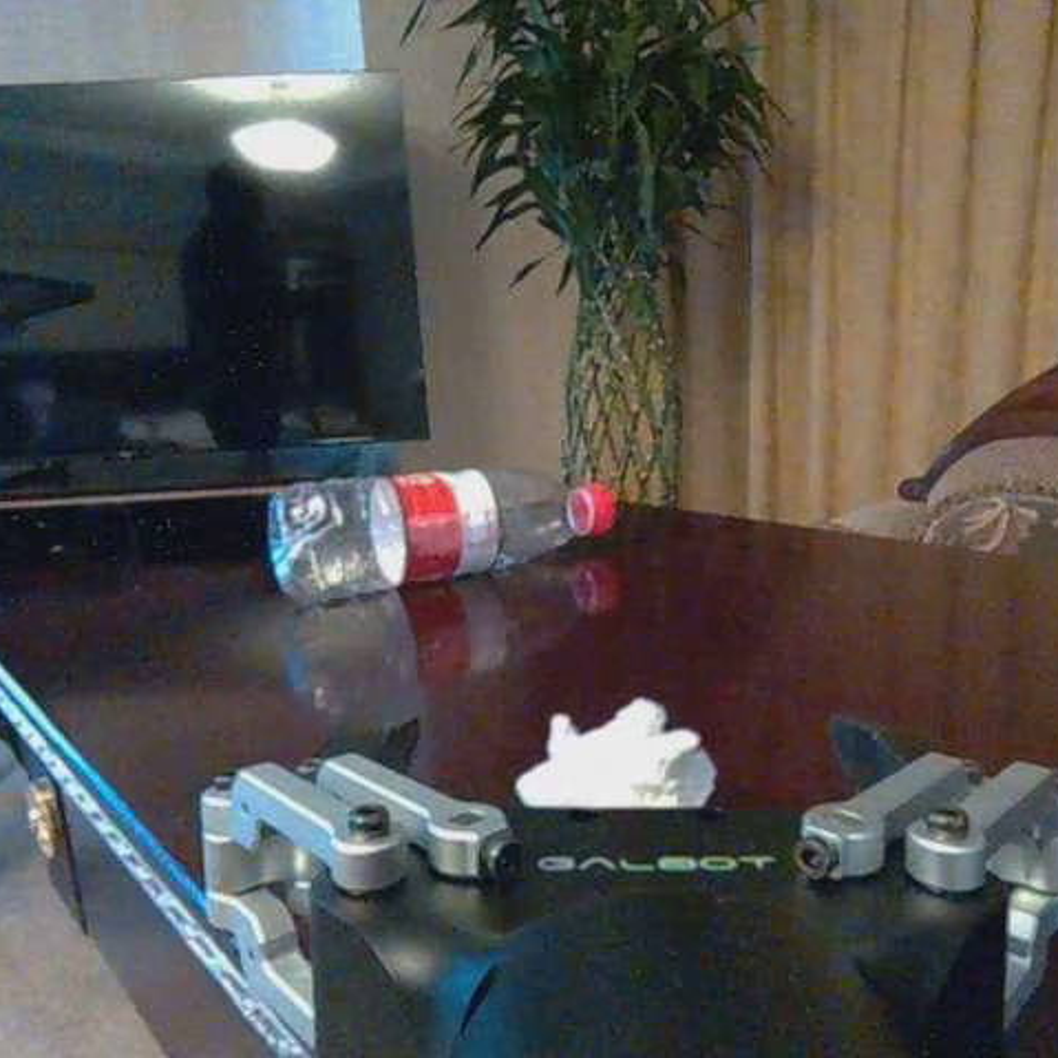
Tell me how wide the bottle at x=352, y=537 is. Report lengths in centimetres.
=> ~6.1 cm.
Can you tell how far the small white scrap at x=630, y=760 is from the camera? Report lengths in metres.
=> ~0.208 m.
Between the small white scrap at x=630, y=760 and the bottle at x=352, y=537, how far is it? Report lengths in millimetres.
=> ~297 mm.
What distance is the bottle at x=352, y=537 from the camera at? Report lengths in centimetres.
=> ~46.7 cm.
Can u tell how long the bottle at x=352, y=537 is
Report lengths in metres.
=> ~0.209 m.
